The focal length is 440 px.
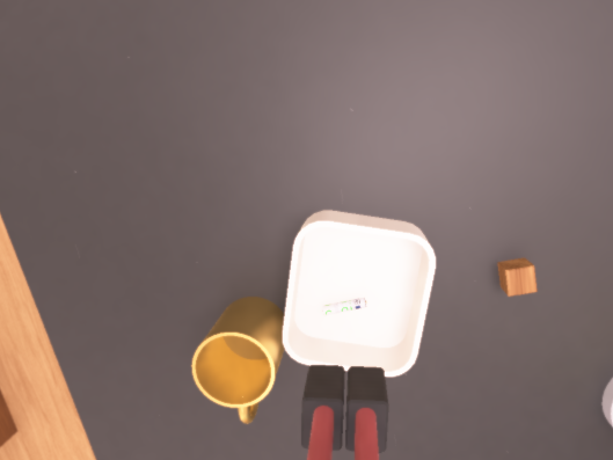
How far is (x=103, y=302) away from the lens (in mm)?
492

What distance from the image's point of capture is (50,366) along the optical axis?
1.478 meters

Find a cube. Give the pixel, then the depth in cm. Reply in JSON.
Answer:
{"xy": [517, 277], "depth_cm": 40.5}

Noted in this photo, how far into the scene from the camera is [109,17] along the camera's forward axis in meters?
0.421

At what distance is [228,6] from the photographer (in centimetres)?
40.5

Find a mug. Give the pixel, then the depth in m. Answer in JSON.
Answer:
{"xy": [240, 359], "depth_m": 0.479}

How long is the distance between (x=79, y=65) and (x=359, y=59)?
0.868ft

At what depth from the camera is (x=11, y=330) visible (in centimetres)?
146.2

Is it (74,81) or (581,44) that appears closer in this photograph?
(581,44)

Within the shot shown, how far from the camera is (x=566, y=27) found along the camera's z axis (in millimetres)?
374

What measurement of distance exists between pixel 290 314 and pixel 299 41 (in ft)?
0.827

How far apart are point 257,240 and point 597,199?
1.095 ft

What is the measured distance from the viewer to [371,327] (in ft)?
1.509

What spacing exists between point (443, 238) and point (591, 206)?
0.472 ft

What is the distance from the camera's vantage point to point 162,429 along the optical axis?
1.715 ft

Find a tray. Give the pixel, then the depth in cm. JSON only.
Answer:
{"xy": [357, 276], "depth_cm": 44.8}

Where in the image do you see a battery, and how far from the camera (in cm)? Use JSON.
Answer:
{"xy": [344, 306], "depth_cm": 44.7}

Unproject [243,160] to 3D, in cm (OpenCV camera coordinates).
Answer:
(-5.9, -6.8, 43.7)

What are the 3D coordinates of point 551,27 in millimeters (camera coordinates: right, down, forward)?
(218, -180, 375)
